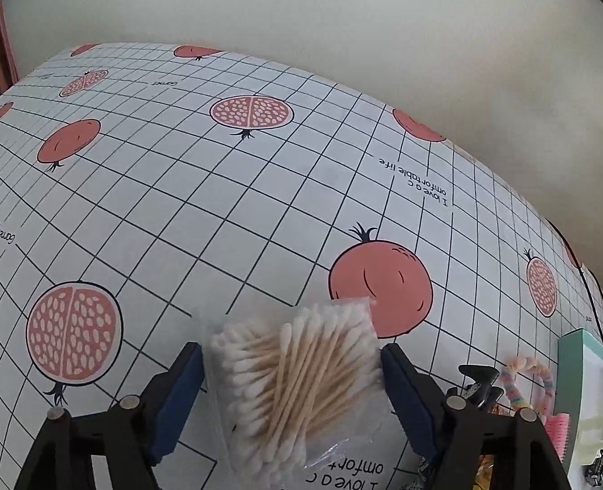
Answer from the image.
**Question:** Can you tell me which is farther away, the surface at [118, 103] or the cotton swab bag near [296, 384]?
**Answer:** Depth comparison of the surface at [118, 103] and the cotton swab bag near [296, 384]: the farther is the surface at [118, 103].

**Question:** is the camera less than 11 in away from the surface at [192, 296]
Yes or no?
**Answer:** yes

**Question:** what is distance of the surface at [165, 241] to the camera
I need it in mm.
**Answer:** The distance between the lens and the surface at [165, 241] is 145 mm.

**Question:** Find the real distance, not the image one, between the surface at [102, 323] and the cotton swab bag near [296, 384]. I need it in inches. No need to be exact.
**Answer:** In the real scene, the surface at [102, 323] and the cotton swab bag near [296, 384] are separated by 4 in, point to point.

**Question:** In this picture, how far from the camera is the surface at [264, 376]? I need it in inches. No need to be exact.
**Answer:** The surface at [264, 376] lies at roughly 4 in from the camera.

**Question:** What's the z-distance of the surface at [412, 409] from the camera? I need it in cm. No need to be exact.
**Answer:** The surface at [412, 409] is at a depth of 7 cm.

